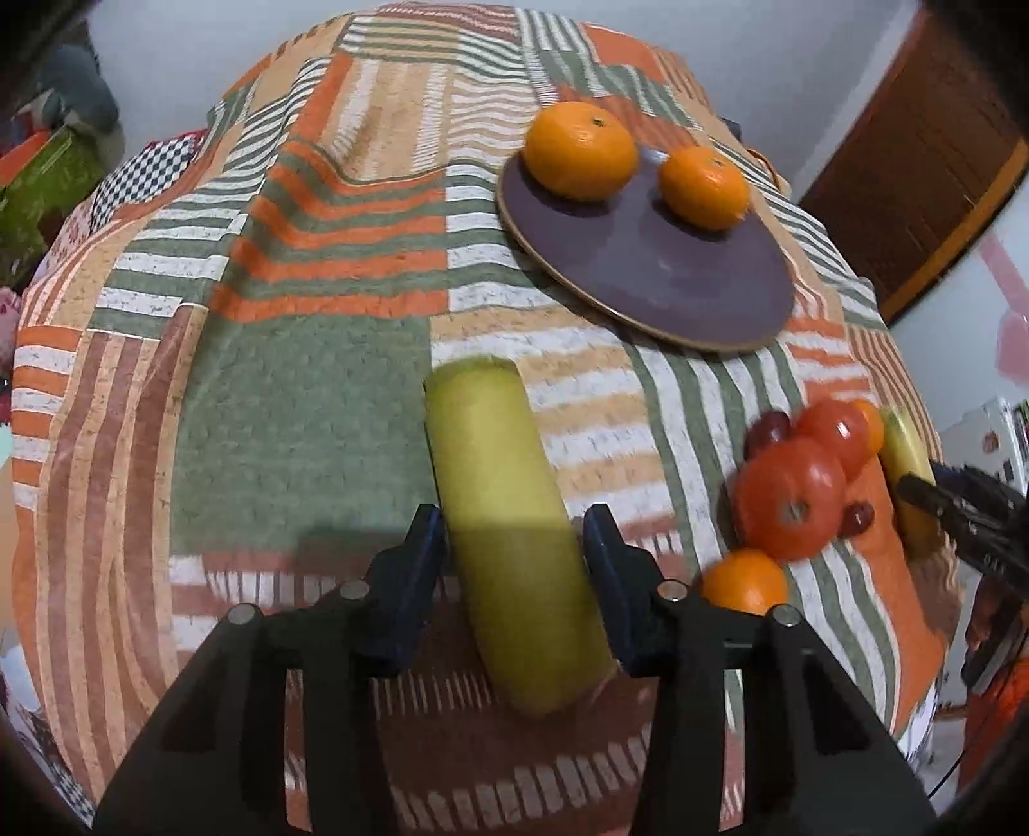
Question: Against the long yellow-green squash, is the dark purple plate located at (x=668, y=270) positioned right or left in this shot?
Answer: Right.

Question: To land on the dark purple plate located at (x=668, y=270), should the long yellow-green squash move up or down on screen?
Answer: Up.

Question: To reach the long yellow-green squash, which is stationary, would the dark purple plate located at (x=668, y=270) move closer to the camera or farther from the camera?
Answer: Closer.

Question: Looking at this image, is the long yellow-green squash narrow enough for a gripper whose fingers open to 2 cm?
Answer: No.

